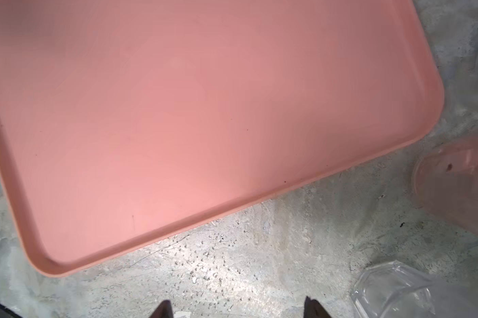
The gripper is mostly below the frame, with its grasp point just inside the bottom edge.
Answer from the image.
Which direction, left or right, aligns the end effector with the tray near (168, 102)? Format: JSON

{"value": "left"}

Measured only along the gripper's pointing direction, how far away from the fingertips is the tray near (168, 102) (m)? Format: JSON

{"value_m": 0.157}

